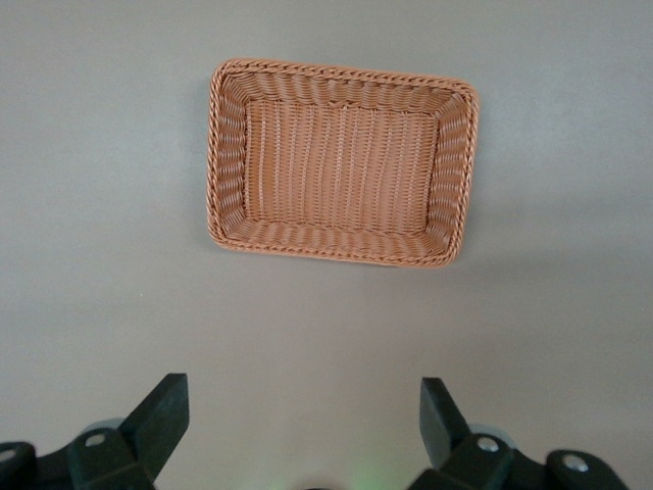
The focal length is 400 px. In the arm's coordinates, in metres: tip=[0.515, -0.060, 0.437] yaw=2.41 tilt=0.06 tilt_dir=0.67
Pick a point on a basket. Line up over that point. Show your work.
Basket: at (341, 163)
Spot straight below the gripper: (324, 260)
Offset right in the image ≈ 0.023 m
Offset up in the image ≈ 0.119 m
Image right, in the arm's axes = (cos(yaw), sin(yaw)) = (cos(2.41), sin(2.41)) = (-0.744, 0.668)
Image up, in the arm's axes = (-sin(yaw), cos(yaw)) = (-0.668, -0.744)
Move = offset right * image right + offset up * image up = 0.023 * (-0.744, 0.668) + 0.119 * (-0.668, -0.744) = (-0.097, -0.073) m
New position = tip + move = (0.515, -0.060) + (-0.097, -0.073) = (0.418, -0.133) m
Length of the move = sqrt((-0.097)^2 + (-0.073)^2) = 0.121 m
Already lined up (within 0.02 m)? 0.121 >= 0.02, so no
